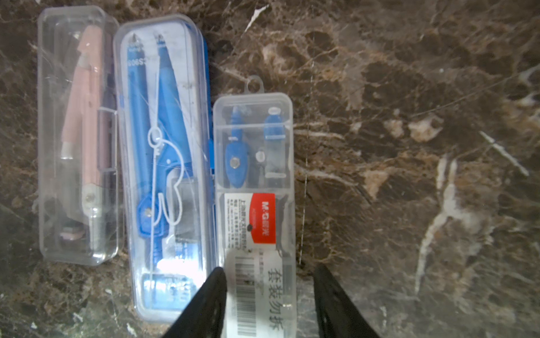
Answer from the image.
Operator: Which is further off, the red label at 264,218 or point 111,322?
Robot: point 111,322
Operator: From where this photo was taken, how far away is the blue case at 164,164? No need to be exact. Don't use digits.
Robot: one hundred three millimetres
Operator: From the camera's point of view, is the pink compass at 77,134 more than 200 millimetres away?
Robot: no
